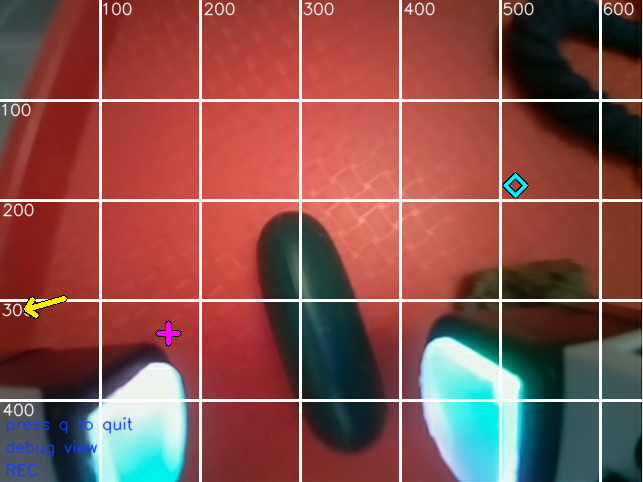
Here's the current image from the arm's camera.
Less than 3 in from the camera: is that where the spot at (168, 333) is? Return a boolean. false
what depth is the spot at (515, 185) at 4.4 in
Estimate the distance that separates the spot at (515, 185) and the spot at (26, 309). 6.6 in
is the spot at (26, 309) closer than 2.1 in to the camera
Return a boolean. false
